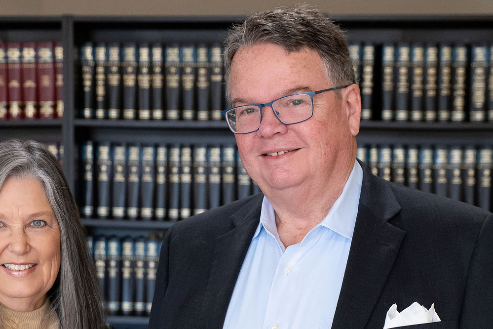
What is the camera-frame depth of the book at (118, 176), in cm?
396.2
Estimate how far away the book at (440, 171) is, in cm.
389.1
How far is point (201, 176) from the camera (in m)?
3.92
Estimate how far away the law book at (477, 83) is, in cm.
381.7
